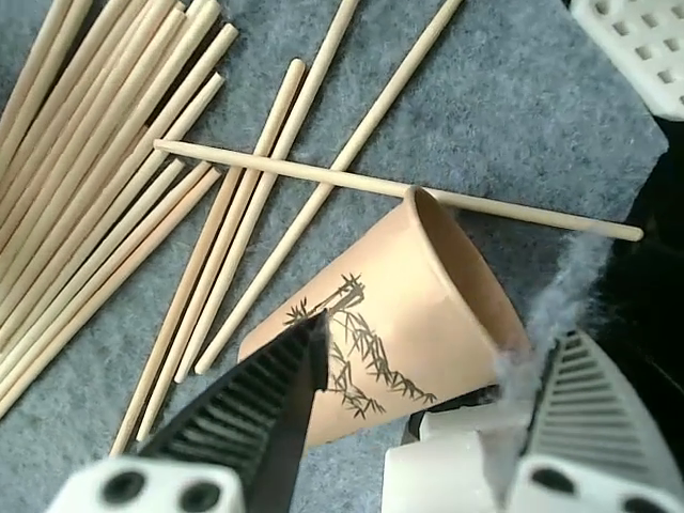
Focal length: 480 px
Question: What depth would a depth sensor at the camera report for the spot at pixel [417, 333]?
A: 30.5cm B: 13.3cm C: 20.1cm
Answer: B

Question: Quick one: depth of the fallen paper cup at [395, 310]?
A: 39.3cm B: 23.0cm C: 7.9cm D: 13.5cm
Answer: D

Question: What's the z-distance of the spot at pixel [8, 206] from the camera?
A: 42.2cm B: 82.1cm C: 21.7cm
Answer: C

